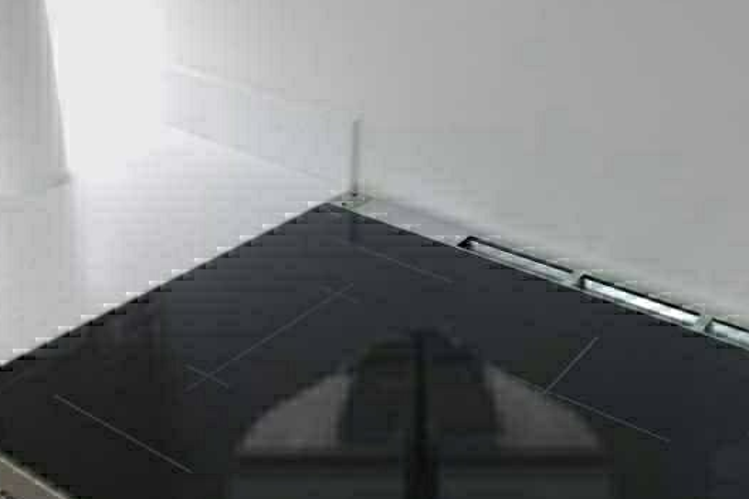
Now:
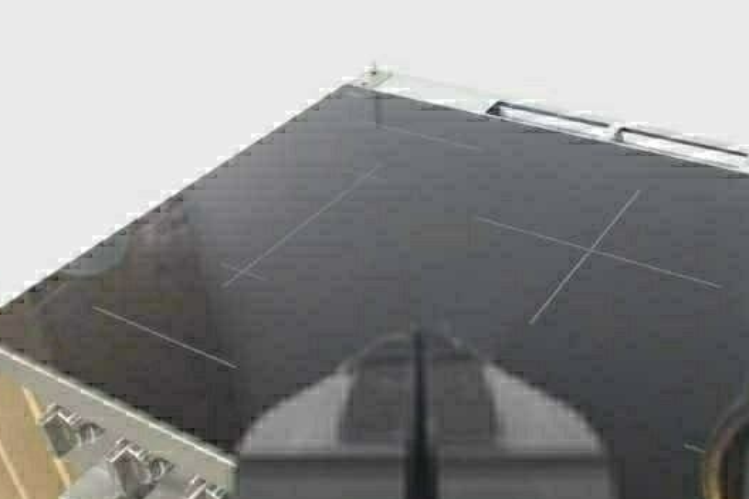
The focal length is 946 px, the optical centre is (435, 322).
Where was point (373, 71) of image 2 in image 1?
[354, 193]
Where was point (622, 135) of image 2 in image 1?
[584, 282]
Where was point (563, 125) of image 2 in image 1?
[528, 265]
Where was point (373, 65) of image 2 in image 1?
[354, 188]
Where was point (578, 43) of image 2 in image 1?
[551, 192]
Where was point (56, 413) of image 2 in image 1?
[0, 498]
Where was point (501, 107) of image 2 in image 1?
[471, 241]
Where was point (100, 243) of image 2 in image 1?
[66, 333]
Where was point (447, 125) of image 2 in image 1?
[419, 253]
